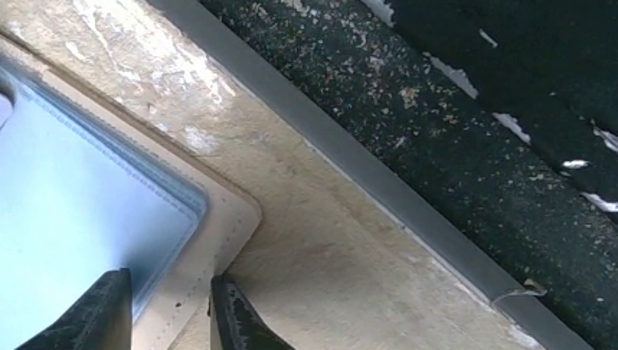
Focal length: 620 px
Input: camera to the tan tabletop at (332,280) distance pls
Roughly is fine.
Output: I'd say 6 inches.
Input: camera to the pale-blue pocket at (58,236) distance pls
Roughly is fine.
Output: I'd say 6 inches.
Input: camera to the spot at (20,287) distance pls
Roughly is fine.
Output: I'd say 6 inches.
